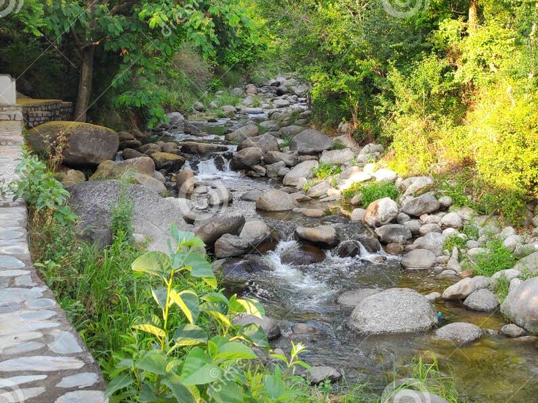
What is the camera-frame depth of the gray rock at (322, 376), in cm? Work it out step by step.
Opposite edges: (306, 375), (342, 374)
Physical span across the view ≈ 30.9 cm
Span in the image = √((342 - 306)² + (375 - 374)²) = 36 px
Focal length ≈ 700 px
Distance = focal length · physical span / span in the image = 700 · 30.9 / 36 = 600.8 cm
